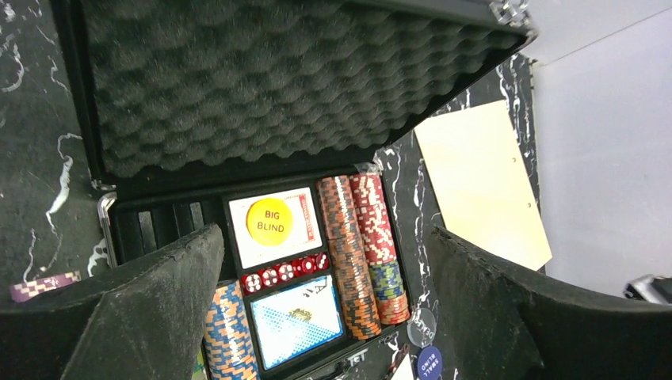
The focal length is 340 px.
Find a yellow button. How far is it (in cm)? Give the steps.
Position in the image: (269, 214)
Endpoints: (269, 198), (269, 245)
Apparent size = 245 - 198 = 47 px
Physical size ~ 4.7 cm
Depth = focal length * physical size / apparent size = 340 * 4.7 / 47 = 34.0 cm
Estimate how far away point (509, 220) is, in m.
0.59
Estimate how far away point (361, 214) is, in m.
0.39
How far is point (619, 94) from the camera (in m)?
0.64
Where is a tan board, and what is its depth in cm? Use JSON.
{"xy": [467, 142], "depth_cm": 56.5}
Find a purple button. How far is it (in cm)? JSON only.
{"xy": [430, 363], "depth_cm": 45.9}
